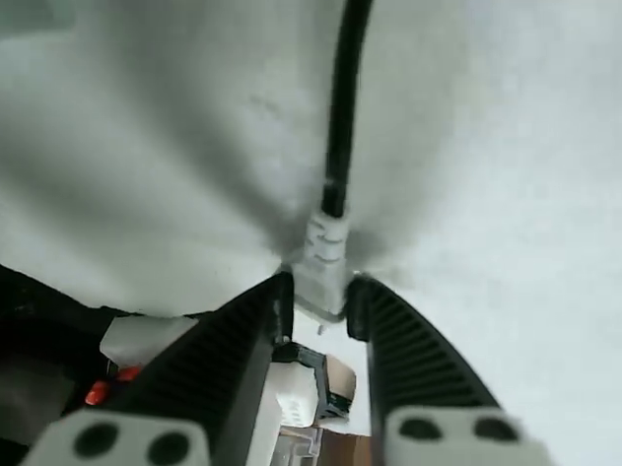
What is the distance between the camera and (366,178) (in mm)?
86

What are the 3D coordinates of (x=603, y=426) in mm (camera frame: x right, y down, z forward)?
(95, 62, 141)

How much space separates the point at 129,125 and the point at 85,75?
0.012 meters

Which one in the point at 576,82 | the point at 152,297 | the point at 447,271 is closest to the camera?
the point at 576,82

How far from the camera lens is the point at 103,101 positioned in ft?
0.299

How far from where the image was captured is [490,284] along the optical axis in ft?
0.327

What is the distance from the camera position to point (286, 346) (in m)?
0.180

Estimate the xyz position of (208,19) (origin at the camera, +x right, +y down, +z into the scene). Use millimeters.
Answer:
(-16, -33, 69)

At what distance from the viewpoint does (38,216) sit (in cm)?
14.1

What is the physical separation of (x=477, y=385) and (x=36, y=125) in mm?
111

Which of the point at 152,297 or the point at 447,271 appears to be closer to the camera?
the point at 447,271

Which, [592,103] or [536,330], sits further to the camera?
[536,330]

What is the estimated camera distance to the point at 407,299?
11.6 cm

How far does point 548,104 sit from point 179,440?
0.077 meters

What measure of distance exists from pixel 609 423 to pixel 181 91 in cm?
15.6

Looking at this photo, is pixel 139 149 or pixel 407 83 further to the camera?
pixel 139 149

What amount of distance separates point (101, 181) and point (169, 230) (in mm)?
21

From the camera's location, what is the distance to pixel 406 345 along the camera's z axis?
0.318 ft

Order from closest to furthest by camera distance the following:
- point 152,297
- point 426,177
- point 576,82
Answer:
point 576,82 < point 426,177 < point 152,297

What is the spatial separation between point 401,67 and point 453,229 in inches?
1.45

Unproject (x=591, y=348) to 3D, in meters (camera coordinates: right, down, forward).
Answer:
(0.069, 0.028, 0.108)

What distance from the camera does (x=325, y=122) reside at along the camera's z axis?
0.257ft

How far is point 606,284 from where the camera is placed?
88 mm
